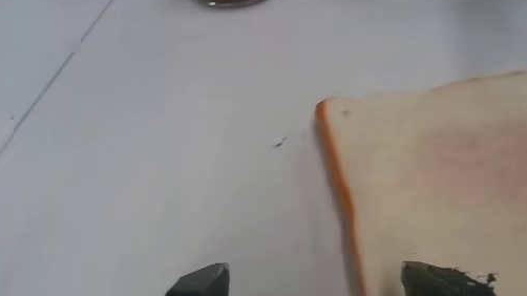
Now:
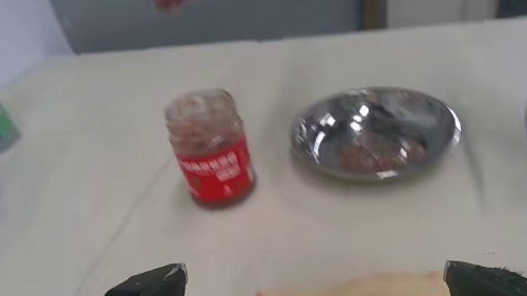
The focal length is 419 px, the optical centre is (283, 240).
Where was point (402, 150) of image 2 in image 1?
out of view
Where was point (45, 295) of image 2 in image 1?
out of view
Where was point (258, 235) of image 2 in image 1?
[299, 35]
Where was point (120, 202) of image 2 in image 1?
[81, 1]
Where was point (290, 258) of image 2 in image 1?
[354, 62]
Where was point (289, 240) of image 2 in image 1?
[347, 40]
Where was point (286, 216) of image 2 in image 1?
[335, 11]
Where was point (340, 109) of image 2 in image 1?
out of view
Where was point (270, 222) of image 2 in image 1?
[313, 18]
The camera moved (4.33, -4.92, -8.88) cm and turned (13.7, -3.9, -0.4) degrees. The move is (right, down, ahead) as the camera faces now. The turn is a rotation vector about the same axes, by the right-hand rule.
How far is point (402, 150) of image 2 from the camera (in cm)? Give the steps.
In image 1: out of view, so can't triangulate
Depth ≈ 36.4 cm
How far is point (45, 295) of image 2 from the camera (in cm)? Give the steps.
In image 1: out of view, so can't triangulate
Depth ≈ 30.7 cm
